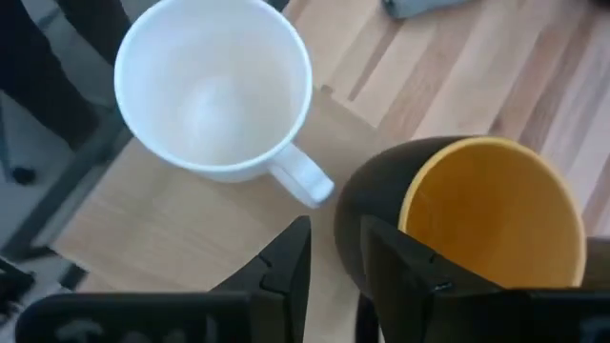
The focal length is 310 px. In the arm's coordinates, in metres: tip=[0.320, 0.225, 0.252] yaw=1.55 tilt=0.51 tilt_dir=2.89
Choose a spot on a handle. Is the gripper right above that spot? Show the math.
Handle: pixel (295, 171)
Spot straight below the gripper: (286, 216)
Offset right in the picture ~ -0.011 m, ignoring height (the point only appears right of the landing spot because of the viewpoint)
Offset up in the picture ~ 0.025 m
Picture right, in the arm's axes = (cos(yaw), sin(yaw)) = (cos(1.55), sin(1.55)) = (0.021, 1.000)
Picture up, in the arm's axes = (-sin(yaw), cos(yaw)) = (-1.000, 0.021)
Move = offset right * picture right + offset up * picture up = -0.011 * (0.021, 1.000) + 0.025 * (-1.000, 0.021) = (-0.025, -0.010) m
Goal = tip + move = (0.320, 0.225) + (-0.025, -0.010) = (0.295, 0.215) m
Length of the move = sqrt((-0.025)**2 + (-0.010)**2) = 0.027 m
Lined up (within 0.02 m)? 0.027 >= 0.02, so no
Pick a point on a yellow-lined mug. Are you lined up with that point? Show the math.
Yellow-lined mug: pixel (502, 214)
Spot straight below the gripper: (286, 216)
Offset right in the picture ~ 0.107 m
Offset up in the picture ~ 0.003 m
Picture right, in the arm's axes = (cos(yaw), sin(yaw)) = (cos(1.55), sin(1.55)) = (0.021, 1.000)
Picture up, in the arm's axes = (-sin(yaw), cos(yaw)) = (-1.000, 0.021)
Move = offset right * picture right + offset up * picture up = 0.107 * (0.021, 1.000) + 0.003 * (-1.000, 0.021) = (-0.001, 0.107) m
Goal = tip + move = (0.320, 0.225) + (-0.001, 0.107) = (0.319, 0.332) m
Length of the move = sqrt((-0.001)**2 + 0.107**2) = 0.107 m
Lined up (within 0.02 m)? 0.107 >= 0.02, so no
